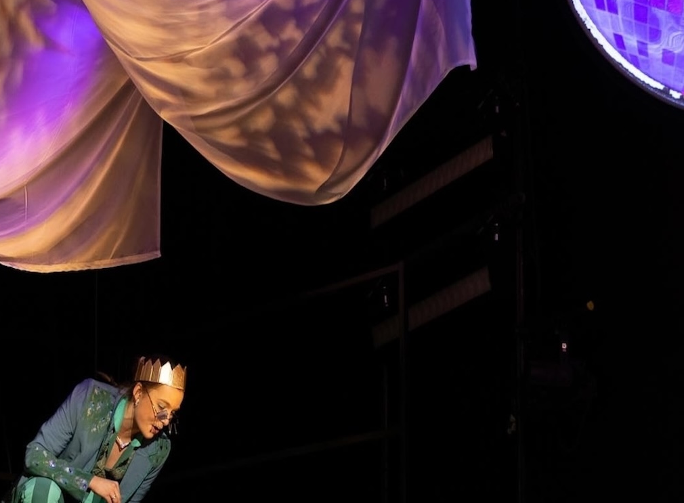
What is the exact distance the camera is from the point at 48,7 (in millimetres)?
4002

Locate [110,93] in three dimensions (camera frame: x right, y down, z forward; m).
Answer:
(-0.67, -0.46, 4.36)

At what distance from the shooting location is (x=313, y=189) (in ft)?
12.2

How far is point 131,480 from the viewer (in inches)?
199

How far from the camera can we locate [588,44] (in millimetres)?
3027

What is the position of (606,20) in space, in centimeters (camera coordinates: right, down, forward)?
(52, -46, 297)

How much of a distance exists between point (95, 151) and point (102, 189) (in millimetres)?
158

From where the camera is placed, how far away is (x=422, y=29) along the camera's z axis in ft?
12.2

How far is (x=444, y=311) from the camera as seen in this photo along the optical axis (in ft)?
17.1

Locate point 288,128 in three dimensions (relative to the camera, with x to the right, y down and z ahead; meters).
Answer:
(-0.13, -0.30, 3.68)

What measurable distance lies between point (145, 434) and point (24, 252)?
0.79 metres

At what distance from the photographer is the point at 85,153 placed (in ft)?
14.7

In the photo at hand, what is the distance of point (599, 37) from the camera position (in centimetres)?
300

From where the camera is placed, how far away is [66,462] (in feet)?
15.8

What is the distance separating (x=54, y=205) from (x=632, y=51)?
2116 millimetres

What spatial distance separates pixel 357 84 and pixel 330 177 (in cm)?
24
